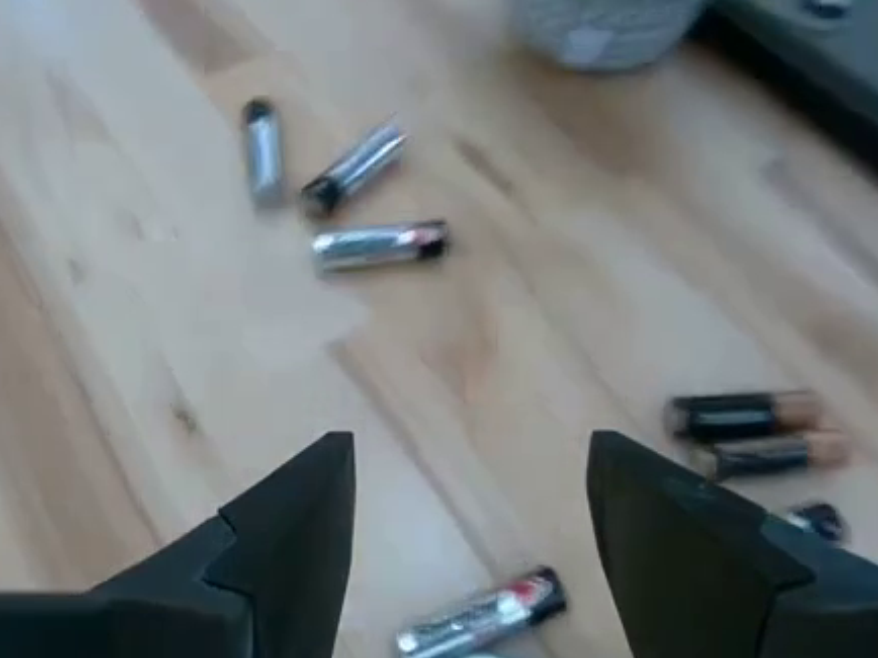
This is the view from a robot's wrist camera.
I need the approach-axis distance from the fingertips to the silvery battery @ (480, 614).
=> 5.0 centimeters
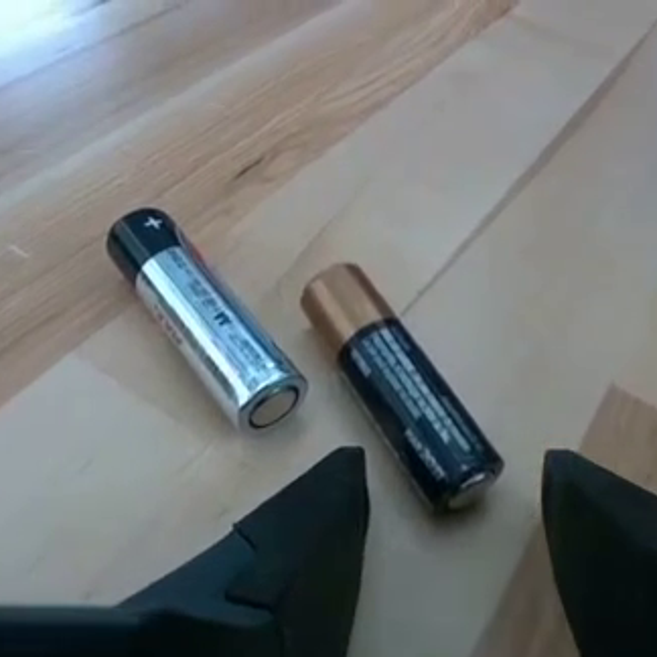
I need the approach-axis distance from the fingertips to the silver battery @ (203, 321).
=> 1.2 centimeters
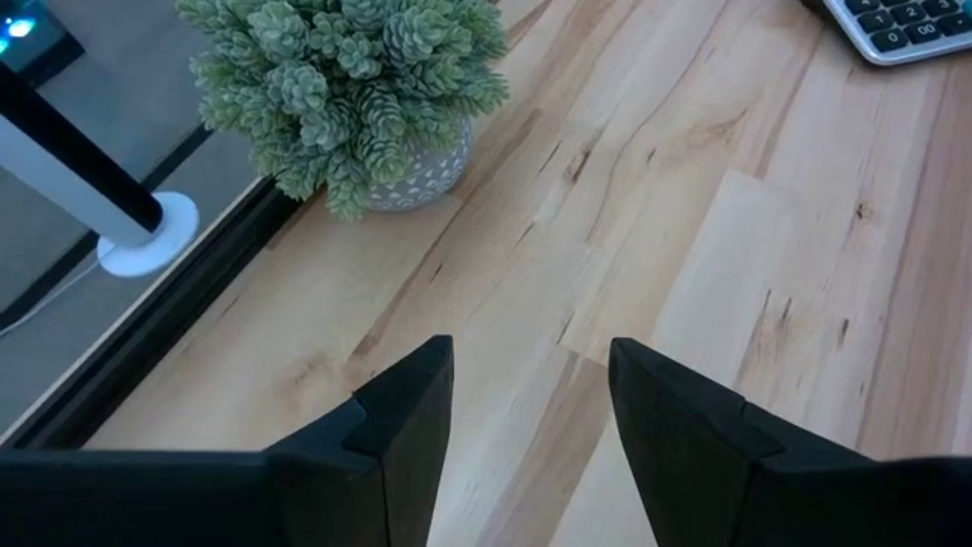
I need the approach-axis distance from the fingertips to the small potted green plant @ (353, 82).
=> 14.7 centimeters
